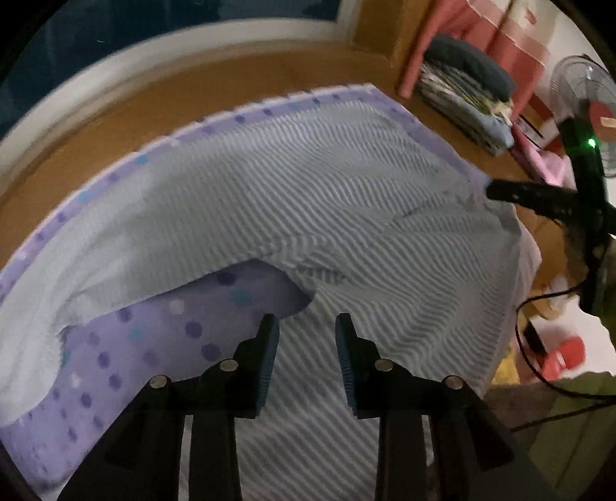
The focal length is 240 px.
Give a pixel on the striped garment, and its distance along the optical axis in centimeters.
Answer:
(347,200), 20.6 centimeters

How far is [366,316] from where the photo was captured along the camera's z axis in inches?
6.36

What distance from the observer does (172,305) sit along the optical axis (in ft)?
0.517

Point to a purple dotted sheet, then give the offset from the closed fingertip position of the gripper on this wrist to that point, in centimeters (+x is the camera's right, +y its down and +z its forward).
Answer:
(162, 332), offset (-11.1, 2.1, 1.9)

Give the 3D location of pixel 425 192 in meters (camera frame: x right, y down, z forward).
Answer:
(0.129, -0.073, 0.230)

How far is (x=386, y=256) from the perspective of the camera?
7.38 inches

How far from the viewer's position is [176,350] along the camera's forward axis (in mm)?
146

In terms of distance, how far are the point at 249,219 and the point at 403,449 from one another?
17.8cm

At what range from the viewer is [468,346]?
0.156 meters

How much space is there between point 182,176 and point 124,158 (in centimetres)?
8.5

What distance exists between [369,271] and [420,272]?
47mm

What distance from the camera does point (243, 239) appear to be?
17.9cm

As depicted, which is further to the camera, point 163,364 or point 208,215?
point 208,215

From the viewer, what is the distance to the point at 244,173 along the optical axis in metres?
0.213

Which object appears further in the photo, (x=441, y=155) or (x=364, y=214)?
(x=441, y=155)

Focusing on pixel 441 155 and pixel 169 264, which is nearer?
pixel 169 264

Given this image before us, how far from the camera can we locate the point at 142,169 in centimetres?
20.1

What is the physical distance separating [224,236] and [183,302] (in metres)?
0.060

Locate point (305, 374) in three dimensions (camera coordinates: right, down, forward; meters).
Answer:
(-0.001, 0.072, 0.136)
